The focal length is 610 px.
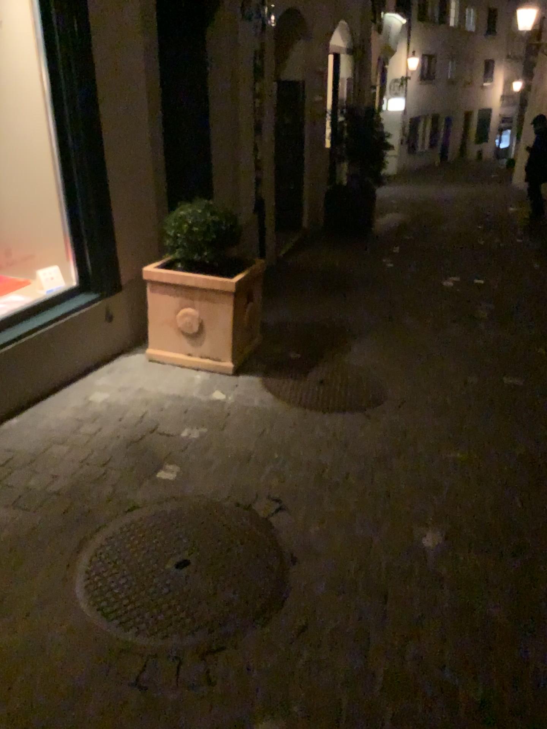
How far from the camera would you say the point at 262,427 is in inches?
115

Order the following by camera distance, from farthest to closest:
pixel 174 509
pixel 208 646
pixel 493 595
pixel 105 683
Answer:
pixel 174 509
pixel 493 595
pixel 208 646
pixel 105 683

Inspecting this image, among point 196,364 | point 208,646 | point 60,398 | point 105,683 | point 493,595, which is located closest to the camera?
point 105,683

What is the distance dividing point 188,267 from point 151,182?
944 mm

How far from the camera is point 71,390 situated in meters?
3.20

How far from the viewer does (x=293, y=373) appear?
3537mm

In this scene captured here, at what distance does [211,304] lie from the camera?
3393mm

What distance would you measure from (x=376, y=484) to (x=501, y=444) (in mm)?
733

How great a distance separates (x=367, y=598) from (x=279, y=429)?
3.63 ft

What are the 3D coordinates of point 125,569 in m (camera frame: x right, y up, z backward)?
(-0.48, -0.70, -2.00)

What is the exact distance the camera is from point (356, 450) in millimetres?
2748

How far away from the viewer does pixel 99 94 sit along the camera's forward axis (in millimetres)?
3297

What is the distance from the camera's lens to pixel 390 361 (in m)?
3.77

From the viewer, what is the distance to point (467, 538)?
2.18m

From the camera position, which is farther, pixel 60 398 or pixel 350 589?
pixel 60 398

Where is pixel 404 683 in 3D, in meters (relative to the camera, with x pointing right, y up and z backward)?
(0.35, -0.86, -1.60)

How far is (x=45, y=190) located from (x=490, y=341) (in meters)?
3.01

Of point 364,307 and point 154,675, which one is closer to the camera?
point 154,675

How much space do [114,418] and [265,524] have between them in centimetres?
105

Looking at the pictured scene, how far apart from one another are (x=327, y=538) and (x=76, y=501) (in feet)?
3.14

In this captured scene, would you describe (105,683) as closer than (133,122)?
Yes

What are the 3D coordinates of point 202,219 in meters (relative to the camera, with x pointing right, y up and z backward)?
(-0.39, 0.76, -3.38)

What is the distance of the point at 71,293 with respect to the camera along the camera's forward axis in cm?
346
